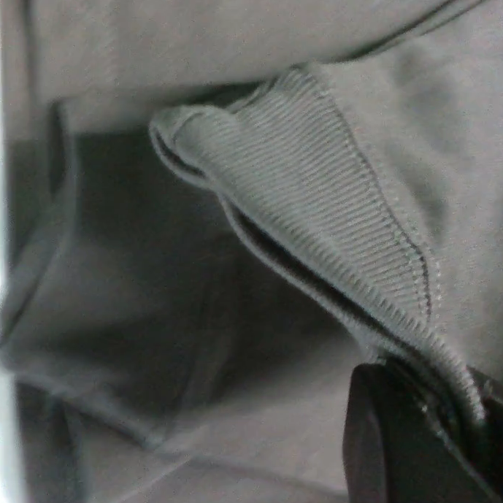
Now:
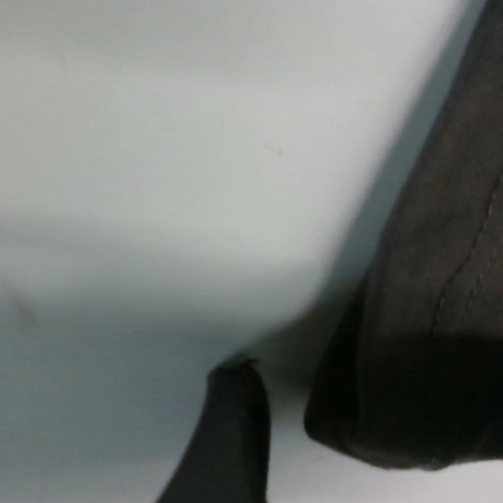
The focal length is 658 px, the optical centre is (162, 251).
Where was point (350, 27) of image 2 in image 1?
out of view
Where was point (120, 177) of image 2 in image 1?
out of view
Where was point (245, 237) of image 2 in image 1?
out of view
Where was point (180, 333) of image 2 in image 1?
out of view
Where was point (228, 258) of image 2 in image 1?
out of view
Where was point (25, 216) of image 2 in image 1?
out of view
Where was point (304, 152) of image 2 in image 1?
out of view
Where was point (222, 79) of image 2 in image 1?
out of view
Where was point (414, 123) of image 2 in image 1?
out of view
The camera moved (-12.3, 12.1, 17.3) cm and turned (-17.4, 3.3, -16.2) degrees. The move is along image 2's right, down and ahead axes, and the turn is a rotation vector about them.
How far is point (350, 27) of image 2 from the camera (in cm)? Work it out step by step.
Same point in image 1: out of view, so can't triangulate
Estimated depth ≈ 8.2 cm
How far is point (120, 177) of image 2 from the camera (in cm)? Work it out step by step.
Same point in image 1: out of view, so can't triangulate
Estimated depth ≈ 8.6 cm
